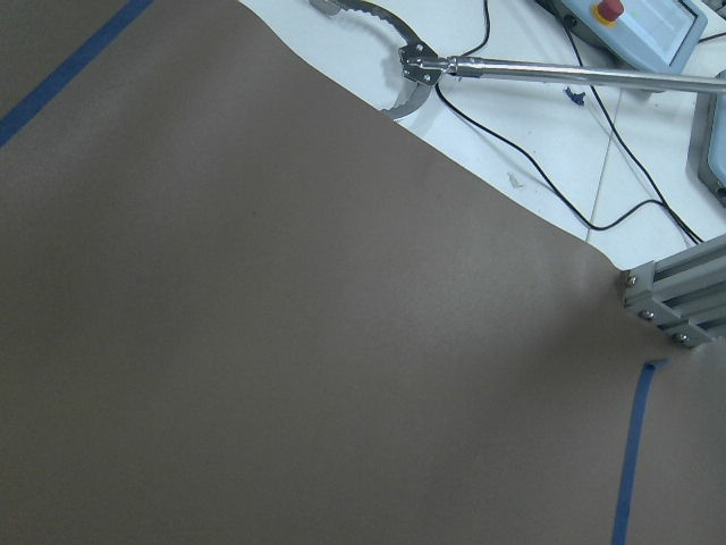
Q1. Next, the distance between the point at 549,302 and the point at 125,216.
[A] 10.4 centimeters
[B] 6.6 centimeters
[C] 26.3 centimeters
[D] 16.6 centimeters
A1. C

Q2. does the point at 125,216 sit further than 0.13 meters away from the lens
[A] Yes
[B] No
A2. A

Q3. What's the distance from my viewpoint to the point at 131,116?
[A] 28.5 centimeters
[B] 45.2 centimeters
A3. A

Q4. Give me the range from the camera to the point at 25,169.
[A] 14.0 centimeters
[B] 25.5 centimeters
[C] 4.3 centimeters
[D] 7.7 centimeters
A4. B

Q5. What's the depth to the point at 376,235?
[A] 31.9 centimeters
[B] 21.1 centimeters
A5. A

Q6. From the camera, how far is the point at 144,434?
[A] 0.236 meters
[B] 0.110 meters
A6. A

